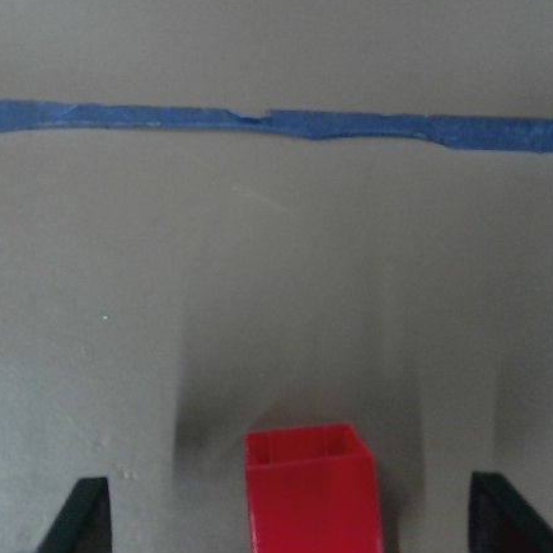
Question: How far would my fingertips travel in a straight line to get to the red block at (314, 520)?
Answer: 0.021 m

